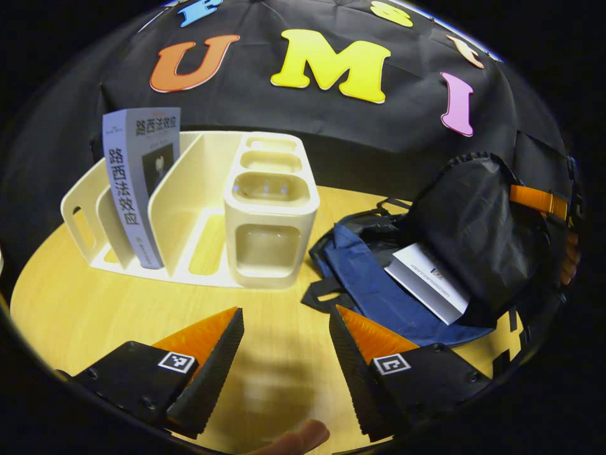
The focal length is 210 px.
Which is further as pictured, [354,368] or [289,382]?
[289,382]

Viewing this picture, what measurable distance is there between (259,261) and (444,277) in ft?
1.03

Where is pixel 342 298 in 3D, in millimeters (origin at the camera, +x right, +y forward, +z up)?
(57, 262, -113)

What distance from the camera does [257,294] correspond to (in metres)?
0.24

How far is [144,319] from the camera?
0.15m

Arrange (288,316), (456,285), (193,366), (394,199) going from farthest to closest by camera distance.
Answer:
(394,199) > (456,285) > (288,316) > (193,366)

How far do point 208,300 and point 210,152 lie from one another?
0.28 metres

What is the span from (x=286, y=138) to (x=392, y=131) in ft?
1.31

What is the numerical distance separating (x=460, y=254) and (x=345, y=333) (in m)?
0.29

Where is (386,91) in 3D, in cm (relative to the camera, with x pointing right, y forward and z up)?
(26.3, 43.0, 46.6)

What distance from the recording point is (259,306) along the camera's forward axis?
9.12 inches

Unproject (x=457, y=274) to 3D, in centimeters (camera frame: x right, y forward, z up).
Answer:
(28.4, 27.3, -9.4)

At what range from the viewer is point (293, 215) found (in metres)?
0.18

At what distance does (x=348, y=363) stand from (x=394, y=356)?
0.099 ft

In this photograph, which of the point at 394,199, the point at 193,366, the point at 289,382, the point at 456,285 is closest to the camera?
the point at 193,366

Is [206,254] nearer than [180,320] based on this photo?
No

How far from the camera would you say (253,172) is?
0.731 feet

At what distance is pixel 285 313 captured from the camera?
0.761 feet

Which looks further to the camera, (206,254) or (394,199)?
(394,199)

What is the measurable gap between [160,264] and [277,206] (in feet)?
0.63

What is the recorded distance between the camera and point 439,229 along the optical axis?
294mm

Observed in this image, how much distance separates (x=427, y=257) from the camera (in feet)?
1.04

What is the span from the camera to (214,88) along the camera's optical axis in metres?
0.41
